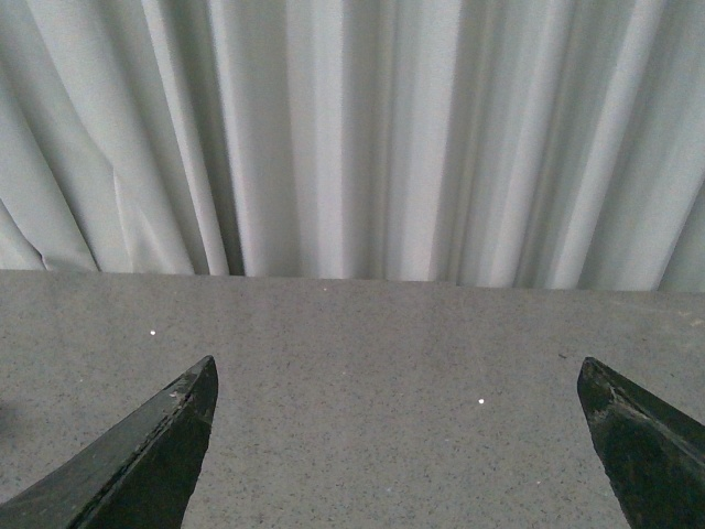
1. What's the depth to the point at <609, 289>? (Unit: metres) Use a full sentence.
The camera is separated from the point at <609, 289> by 0.688 m.
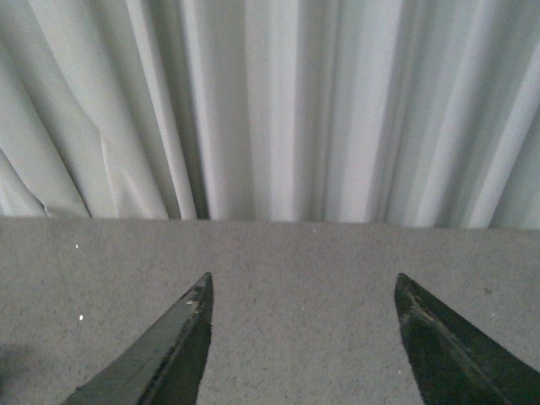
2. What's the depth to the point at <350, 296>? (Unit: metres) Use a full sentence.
The camera is separated from the point at <350, 296> by 0.460 m.
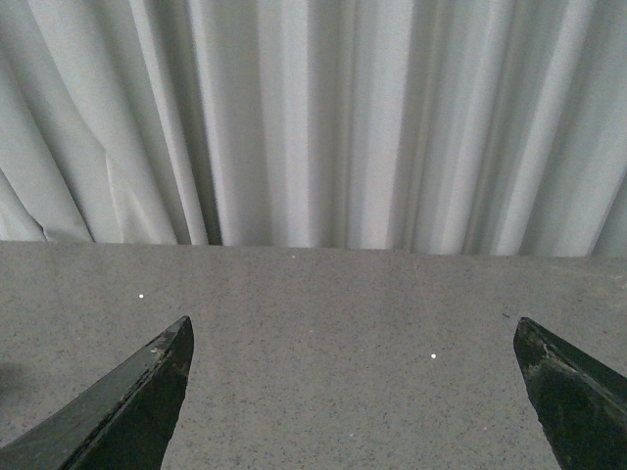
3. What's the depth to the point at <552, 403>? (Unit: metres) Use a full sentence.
The camera is separated from the point at <552, 403> by 0.085 m.
